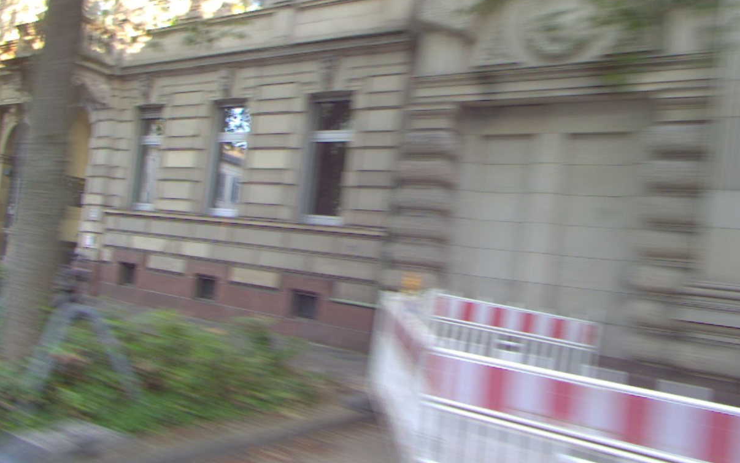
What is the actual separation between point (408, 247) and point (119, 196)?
25.1 feet

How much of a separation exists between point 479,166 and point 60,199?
594 centimetres

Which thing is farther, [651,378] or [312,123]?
[312,123]

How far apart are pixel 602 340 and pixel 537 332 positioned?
0.82m

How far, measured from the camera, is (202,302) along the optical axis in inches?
460

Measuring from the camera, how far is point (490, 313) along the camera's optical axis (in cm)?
791

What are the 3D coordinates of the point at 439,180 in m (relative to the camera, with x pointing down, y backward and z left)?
(-0.71, -8.80, -1.02)

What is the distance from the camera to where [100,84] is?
13859 mm

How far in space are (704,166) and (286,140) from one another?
6.73 metres

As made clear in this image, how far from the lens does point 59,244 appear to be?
444cm

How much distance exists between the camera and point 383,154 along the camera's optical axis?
9630 millimetres

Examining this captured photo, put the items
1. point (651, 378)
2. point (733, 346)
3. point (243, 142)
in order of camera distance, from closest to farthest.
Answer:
point (733, 346), point (651, 378), point (243, 142)

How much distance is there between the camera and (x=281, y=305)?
34.2ft

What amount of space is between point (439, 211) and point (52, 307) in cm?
553

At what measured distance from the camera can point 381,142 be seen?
380 inches

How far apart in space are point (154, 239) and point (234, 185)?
77.7 inches

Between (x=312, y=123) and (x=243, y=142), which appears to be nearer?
(x=312, y=123)

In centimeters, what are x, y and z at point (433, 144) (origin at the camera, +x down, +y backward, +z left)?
(-121, -889, -93)

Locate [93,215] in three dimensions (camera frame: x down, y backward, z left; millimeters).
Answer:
(-317, -13944, 6083)

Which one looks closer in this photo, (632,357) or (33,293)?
(33,293)

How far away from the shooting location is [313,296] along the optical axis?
1014 cm

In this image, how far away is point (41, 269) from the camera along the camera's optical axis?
434cm

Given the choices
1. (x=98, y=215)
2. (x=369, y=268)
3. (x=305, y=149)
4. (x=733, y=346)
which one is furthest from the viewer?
(x=98, y=215)
